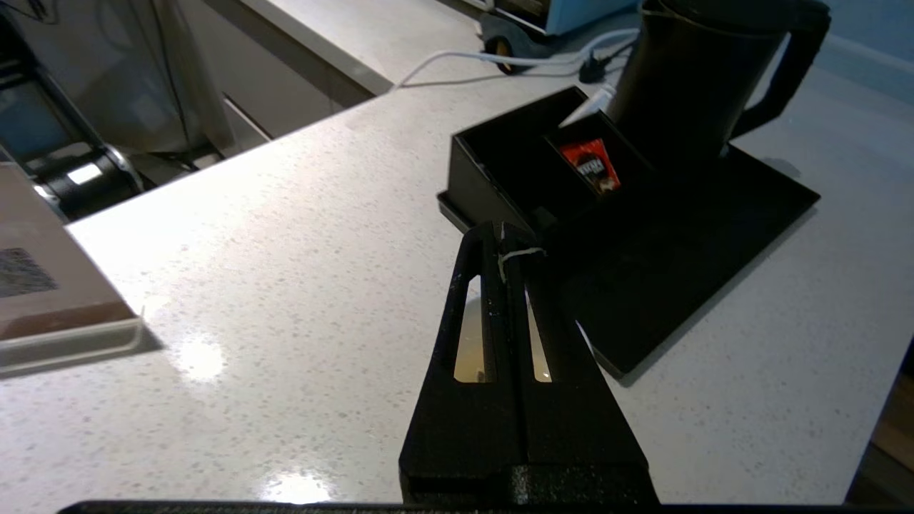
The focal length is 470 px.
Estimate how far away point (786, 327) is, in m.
0.413
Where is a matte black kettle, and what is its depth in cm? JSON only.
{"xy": [709, 40], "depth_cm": 37.6}
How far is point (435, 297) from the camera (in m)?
0.402
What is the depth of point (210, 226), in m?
0.433
